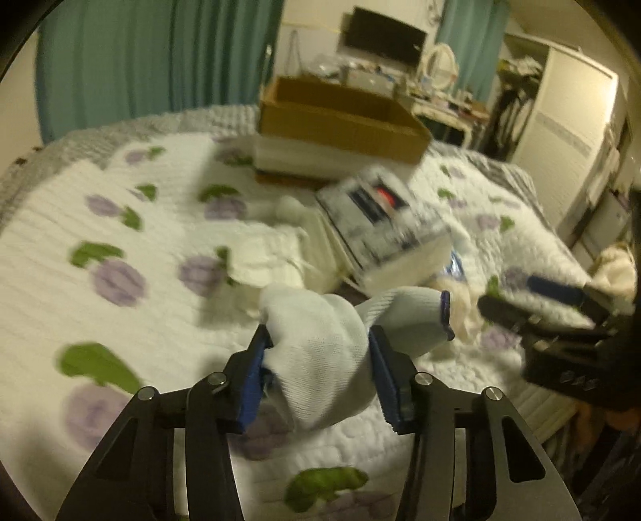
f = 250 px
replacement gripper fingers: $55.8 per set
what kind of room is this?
It looks like a bedroom.
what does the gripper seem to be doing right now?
picking up or handling a pale cloth item
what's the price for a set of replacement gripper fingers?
A set costs $55.8.
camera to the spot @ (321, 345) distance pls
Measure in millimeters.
Approx. 100 millimeters
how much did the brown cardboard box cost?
Can't tell the box's cost from the photo.
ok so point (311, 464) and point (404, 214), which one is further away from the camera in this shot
Point (404, 214)
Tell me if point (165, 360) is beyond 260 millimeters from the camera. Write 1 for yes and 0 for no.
0
